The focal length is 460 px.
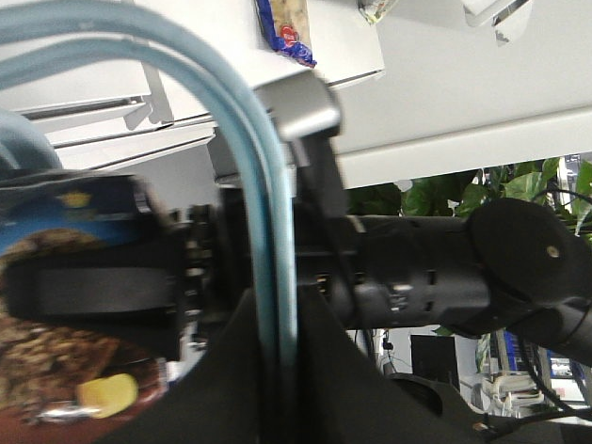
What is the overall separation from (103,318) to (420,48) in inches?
46.73

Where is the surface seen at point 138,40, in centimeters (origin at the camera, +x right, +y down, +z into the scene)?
(-3.0, -3.4, 8.6)

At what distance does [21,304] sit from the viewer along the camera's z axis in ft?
0.616

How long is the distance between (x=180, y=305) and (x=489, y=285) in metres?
0.156

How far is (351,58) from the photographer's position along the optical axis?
0.956 metres

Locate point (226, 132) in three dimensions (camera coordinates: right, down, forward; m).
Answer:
(-0.014, -0.018, 0.091)

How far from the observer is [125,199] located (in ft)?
0.654

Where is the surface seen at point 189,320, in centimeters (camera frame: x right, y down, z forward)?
(-4.5, 4.2, 19.8)

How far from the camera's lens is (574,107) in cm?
109.8

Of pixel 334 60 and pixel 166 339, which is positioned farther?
pixel 334 60

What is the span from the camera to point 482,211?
0.260 metres

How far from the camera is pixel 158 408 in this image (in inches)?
2.88

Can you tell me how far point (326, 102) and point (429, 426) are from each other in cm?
16.0

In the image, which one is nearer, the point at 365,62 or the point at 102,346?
the point at 102,346

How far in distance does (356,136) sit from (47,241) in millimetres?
1212

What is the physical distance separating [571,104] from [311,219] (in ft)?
3.642

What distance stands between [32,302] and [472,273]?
0.203 metres

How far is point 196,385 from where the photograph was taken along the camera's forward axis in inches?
2.84

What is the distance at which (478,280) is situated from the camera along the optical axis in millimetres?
242

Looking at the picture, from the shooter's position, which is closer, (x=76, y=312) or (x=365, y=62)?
(x=76, y=312)

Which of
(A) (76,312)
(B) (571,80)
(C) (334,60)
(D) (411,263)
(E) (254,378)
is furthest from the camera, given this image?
(B) (571,80)

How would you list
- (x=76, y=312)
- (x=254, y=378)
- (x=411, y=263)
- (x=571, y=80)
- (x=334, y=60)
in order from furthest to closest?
(x=571, y=80)
(x=334, y=60)
(x=411, y=263)
(x=76, y=312)
(x=254, y=378)

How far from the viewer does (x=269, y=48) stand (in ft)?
2.087
